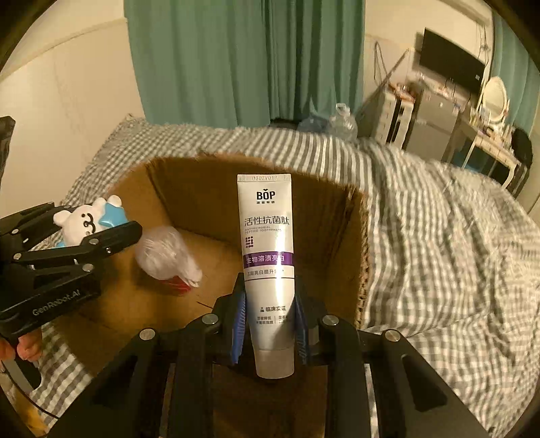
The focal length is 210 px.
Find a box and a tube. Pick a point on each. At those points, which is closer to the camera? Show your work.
Box: pixel (192, 195), depth ≈ 25.7 cm
Tube: pixel (265, 199), depth ≈ 10.5 cm
Compare the depths: 10.5 < 25.7
Closer to the camera: tube
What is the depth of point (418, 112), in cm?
119.0
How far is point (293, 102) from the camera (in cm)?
195.4
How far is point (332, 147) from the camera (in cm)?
47.1
